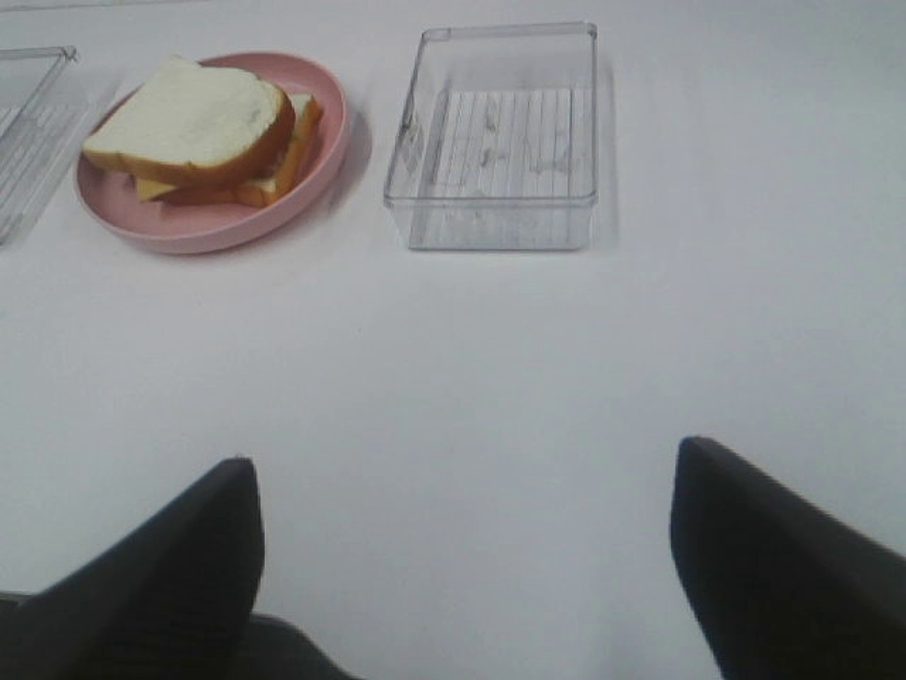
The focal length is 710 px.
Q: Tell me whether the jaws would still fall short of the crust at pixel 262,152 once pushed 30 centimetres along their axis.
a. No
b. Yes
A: b.
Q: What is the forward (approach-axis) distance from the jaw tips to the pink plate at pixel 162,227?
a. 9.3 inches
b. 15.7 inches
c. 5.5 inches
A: b.
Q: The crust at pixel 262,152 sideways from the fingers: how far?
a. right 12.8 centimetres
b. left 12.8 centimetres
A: b.
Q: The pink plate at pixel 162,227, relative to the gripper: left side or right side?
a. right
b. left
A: b.
